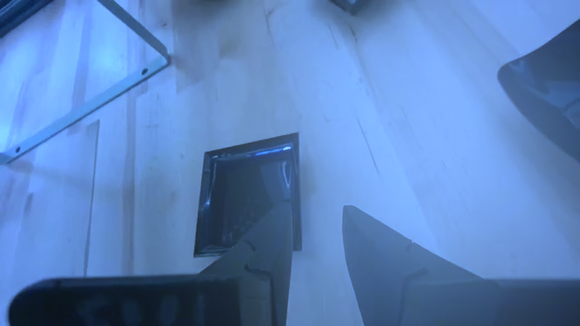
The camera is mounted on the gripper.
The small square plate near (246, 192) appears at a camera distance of 6.6 inches.
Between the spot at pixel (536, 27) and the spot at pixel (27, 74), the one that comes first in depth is the spot at pixel (536, 27).
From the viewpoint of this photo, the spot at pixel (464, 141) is 5.4 inches away.
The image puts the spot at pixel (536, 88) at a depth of 4.5 inches.
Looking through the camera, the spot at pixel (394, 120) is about 6.1 inches away.
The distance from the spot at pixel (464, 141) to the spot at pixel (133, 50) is 11.7 inches.
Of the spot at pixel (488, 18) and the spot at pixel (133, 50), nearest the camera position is the spot at pixel (488, 18).
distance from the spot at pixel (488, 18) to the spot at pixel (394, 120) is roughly 2.9 inches
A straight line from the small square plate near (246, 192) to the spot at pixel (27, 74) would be 15.1 inches long.
